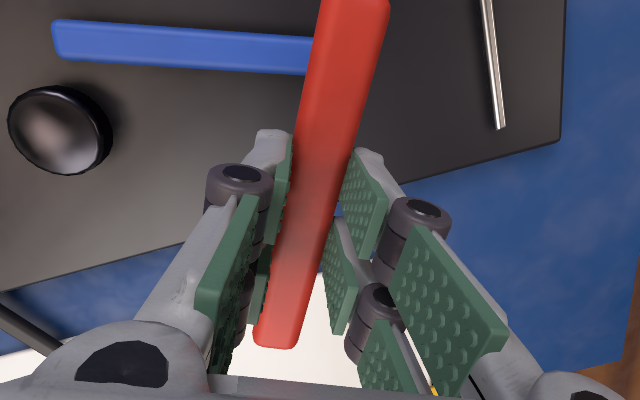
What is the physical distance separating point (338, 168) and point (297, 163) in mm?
15

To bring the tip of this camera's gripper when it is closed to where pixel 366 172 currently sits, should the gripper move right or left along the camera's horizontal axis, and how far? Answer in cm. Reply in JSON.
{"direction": "right", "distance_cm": 1.9}

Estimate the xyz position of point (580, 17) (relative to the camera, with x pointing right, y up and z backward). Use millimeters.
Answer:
(163, 114, -226)

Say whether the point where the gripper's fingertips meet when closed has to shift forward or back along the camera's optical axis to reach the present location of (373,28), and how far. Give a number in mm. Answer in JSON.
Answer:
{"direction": "back", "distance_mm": 20}

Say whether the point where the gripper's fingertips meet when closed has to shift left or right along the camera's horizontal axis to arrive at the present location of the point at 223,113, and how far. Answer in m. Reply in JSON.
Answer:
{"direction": "left", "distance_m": 0.056}

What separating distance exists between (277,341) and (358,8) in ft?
0.444

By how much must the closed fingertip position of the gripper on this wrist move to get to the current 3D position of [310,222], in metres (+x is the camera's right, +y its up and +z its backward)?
(0.000, -0.001, -0.007)

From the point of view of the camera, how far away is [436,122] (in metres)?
0.239

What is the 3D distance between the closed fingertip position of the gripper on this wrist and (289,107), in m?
0.119

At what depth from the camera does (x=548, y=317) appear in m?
0.339

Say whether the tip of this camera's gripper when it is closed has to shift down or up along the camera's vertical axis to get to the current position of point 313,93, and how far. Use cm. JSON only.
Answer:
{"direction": "up", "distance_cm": 4.2}

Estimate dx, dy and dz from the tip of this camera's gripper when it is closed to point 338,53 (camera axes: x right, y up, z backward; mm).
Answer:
(10, 53, 17)

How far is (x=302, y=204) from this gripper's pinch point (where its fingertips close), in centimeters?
0.7

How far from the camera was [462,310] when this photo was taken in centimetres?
6.3

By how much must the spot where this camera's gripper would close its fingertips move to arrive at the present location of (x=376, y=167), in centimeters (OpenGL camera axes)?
(2.2, 1.8, 1.2)

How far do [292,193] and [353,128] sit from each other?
32 millimetres

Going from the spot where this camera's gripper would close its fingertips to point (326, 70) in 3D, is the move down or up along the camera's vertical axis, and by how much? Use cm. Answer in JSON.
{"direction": "up", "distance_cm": 4.8}

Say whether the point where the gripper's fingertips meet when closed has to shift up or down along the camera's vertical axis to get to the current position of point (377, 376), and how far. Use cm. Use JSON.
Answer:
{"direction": "down", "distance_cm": 3.8}

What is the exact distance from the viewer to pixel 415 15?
0.210 m

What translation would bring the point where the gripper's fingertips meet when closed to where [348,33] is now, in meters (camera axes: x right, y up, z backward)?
(0.013, 0.058, 0.020)
